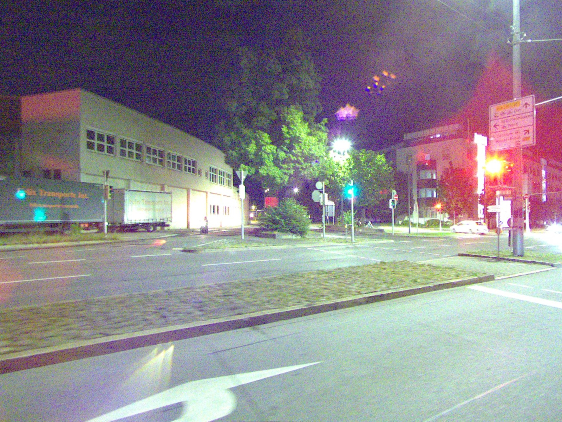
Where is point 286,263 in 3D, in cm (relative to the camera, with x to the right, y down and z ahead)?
(16, 153, 1045)

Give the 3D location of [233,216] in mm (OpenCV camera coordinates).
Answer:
(-8907, 992, 63873)

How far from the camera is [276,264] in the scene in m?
10.2

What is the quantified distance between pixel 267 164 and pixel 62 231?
13.2 meters

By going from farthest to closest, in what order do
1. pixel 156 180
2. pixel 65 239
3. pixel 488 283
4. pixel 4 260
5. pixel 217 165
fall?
pixel 217 165, pixel 156 180, pixel 65 239, pixel 4 260, pixel 488 283

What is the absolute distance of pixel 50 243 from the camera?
56.6ft

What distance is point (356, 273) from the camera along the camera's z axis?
7.82 metres

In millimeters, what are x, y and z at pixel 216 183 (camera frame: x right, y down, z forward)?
(-9975, -4100, 53381)

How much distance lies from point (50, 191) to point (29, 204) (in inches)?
64.0

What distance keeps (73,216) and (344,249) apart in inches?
784

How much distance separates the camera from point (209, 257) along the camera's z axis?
11.6 meters

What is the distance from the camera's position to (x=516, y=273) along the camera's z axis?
926cm

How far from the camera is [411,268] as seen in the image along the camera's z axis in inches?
341

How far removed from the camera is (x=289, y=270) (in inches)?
364

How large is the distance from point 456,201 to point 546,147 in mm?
52954

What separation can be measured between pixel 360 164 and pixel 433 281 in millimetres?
34603

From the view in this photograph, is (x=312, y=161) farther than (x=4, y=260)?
Yes

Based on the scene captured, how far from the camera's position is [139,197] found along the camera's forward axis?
30.4 meters

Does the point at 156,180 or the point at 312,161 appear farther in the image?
the point at 156,180

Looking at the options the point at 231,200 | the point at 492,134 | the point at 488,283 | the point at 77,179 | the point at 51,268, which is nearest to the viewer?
the point at 488,283

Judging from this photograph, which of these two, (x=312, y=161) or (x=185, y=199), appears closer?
(x=312, y=161)

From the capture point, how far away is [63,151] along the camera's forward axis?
28.6m

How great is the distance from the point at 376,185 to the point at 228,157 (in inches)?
804
